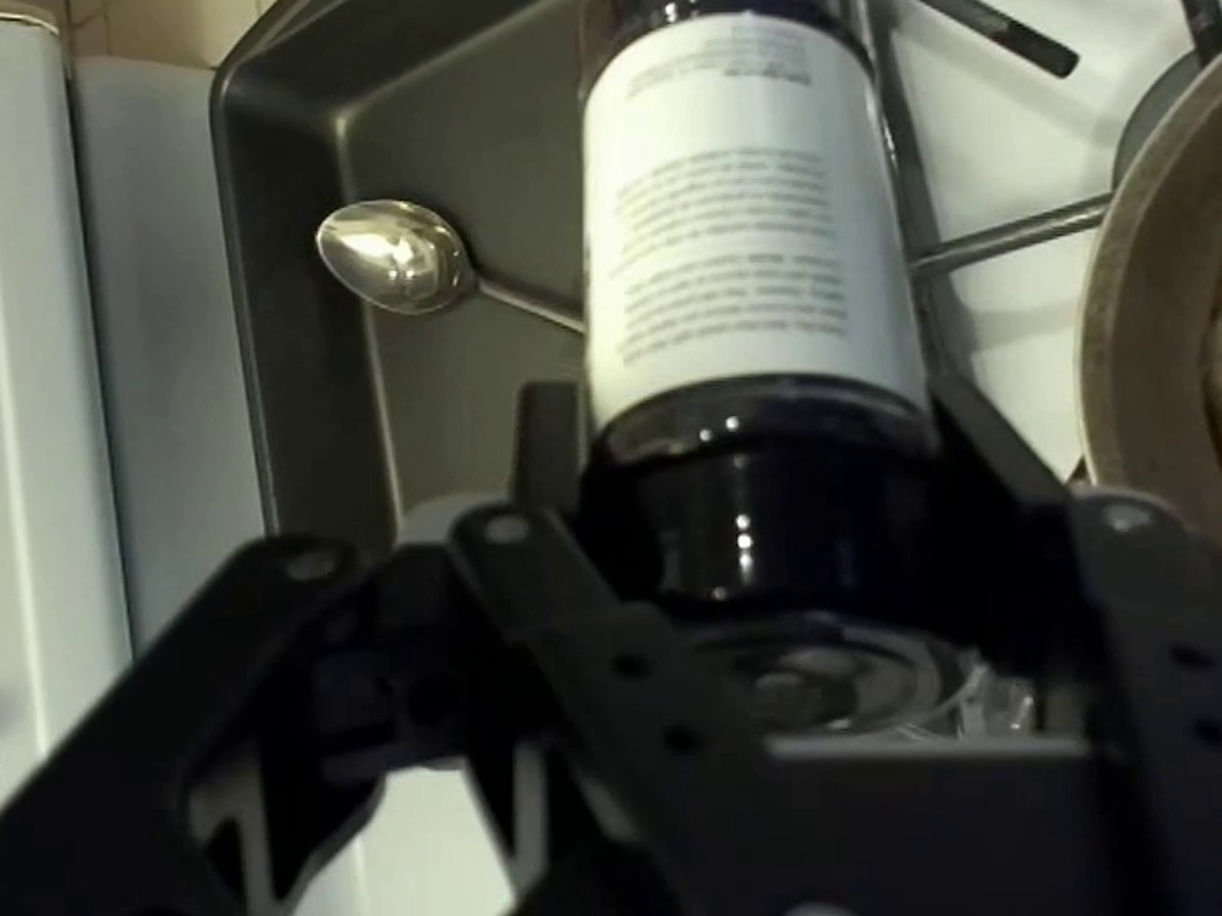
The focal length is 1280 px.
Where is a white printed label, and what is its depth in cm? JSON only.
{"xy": [742, 224], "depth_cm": 15.3}
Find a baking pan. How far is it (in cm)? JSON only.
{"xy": [399, 79], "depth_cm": 48.5}
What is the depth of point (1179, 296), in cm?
28.7
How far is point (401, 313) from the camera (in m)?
0.483
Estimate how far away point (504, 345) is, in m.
0.450
